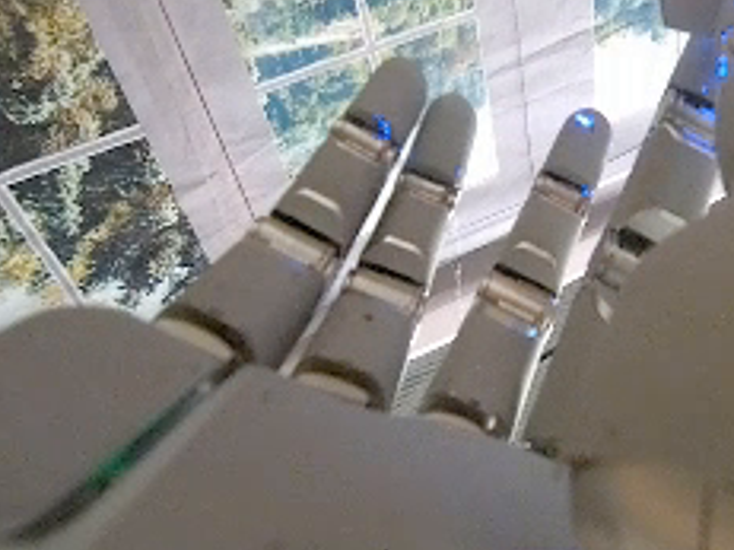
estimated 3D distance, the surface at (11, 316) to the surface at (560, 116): 59.1 cm
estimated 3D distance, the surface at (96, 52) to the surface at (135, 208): 14.0 cm
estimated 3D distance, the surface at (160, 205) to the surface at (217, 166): 6.0 cm
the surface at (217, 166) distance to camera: 73.9 cm
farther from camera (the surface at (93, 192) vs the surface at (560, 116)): The surface at (560, 116)
